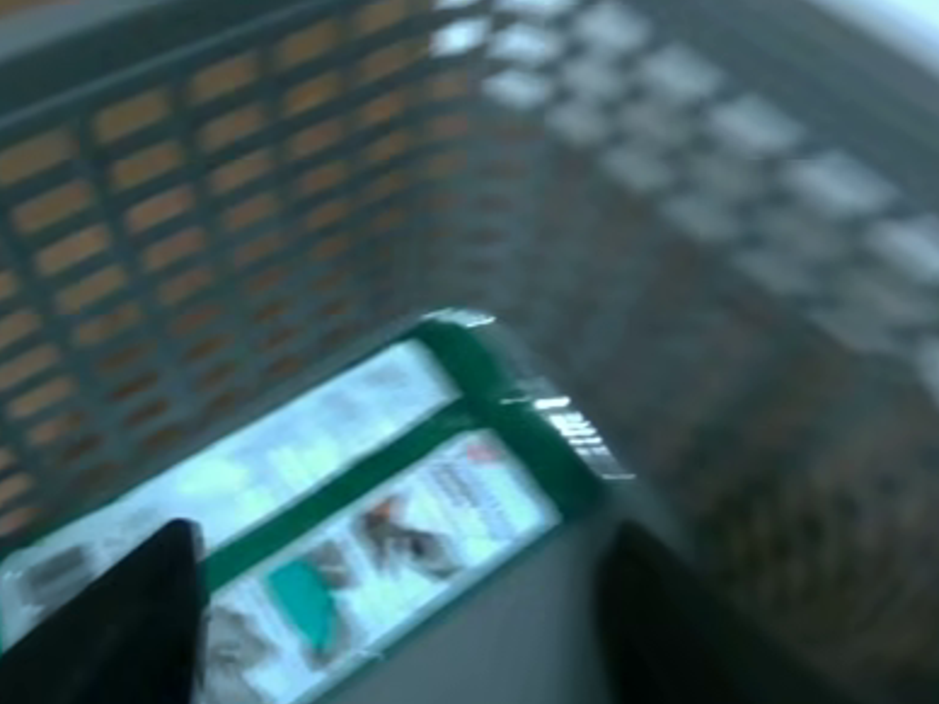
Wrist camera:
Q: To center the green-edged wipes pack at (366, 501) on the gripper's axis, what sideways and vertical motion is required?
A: You'd move 1.5 cm to the left and 20.0 cm down.
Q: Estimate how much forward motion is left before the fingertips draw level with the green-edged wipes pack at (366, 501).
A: About 23.8 cm.
